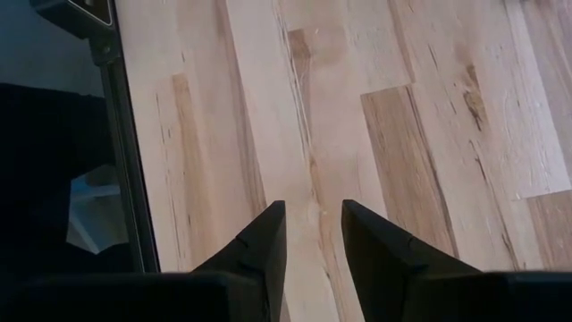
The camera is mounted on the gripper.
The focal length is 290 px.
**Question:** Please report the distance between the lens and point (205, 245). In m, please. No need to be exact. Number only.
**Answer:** 0.23

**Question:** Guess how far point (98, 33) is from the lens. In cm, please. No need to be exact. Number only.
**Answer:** 23

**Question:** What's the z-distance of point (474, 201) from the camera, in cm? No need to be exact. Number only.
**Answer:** 21

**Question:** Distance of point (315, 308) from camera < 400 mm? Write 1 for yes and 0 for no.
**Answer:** 1

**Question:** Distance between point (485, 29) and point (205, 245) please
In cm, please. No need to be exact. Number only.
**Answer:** 27

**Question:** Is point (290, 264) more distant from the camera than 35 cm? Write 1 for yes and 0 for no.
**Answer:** 0

